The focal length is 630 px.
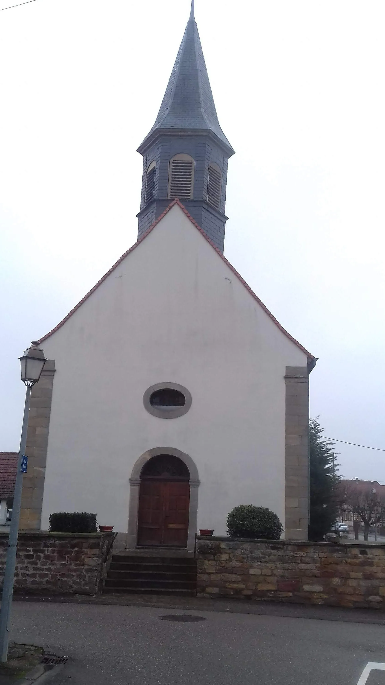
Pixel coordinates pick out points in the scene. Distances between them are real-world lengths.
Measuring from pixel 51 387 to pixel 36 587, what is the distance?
204 inches

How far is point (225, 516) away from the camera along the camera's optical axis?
13.8 metres

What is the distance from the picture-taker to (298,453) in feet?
46.0

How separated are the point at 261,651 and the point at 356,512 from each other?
138ft

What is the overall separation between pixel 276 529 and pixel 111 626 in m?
4.87

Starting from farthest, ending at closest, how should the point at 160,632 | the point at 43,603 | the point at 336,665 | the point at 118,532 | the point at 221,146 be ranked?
1. the point at 221,146
2. the point at 118,532
3. the point at 43,603
4. the point at 160,632
5. the point at 336,665

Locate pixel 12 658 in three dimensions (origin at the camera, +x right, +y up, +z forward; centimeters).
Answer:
(-181, -318, 627)

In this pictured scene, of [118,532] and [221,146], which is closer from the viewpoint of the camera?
[118,532]

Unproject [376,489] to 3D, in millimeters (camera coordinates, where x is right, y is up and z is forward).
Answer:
(23360, -18664, 79687)

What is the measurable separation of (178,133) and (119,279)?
5.74 meters

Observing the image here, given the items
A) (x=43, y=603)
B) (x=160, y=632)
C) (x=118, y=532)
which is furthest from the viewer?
(x=118, y=532)

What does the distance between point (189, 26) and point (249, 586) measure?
20463 mm

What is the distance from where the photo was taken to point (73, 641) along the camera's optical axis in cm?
732

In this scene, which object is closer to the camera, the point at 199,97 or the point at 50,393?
the point at 50,393

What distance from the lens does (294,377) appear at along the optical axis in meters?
14.6

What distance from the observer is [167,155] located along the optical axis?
18.6m

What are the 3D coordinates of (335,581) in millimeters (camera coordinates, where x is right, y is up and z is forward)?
(2571, -4291, 11233)

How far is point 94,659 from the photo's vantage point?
6.57m

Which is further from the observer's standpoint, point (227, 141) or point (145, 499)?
point (227, 141)

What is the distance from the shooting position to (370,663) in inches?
276

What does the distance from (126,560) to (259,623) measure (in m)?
4.19

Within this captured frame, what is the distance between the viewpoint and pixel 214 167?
1896 centimetres

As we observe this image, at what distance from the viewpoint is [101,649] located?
274 inches
